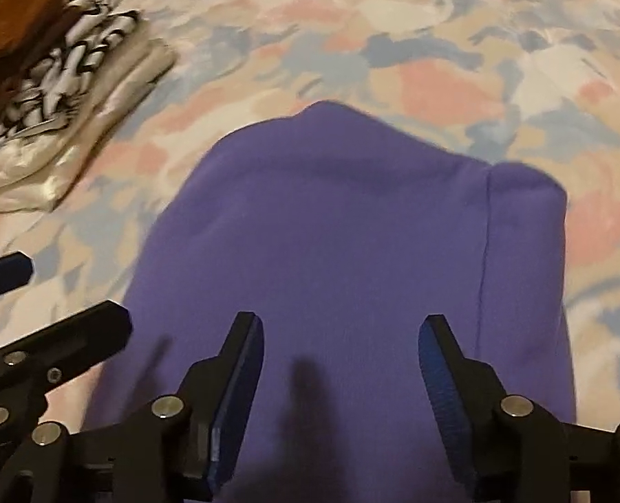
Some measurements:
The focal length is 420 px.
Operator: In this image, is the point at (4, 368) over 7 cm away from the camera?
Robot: yes
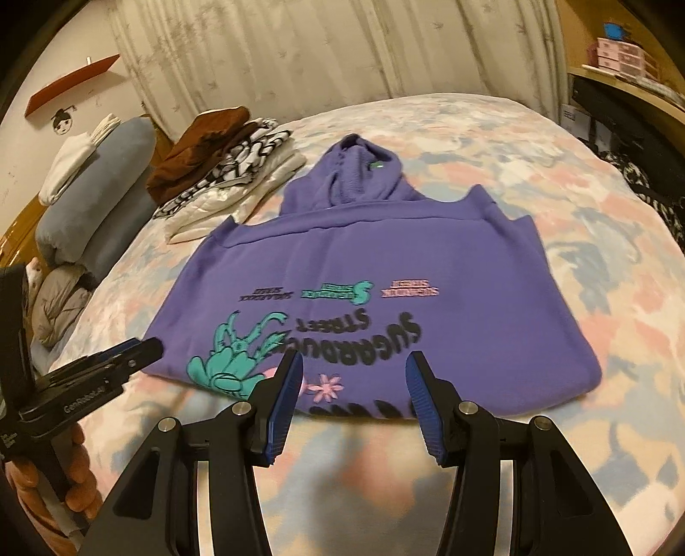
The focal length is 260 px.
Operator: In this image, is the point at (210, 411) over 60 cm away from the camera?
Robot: no
